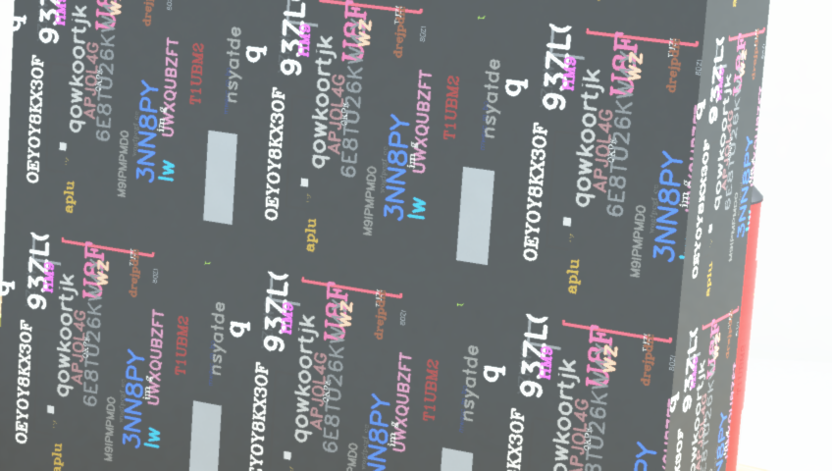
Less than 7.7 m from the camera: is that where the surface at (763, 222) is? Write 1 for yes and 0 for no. 1
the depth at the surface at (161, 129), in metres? 0.796
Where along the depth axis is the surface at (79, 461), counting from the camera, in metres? 0.824
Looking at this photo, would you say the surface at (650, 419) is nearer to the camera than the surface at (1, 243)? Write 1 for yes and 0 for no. 1
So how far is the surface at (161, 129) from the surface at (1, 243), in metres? 3.213
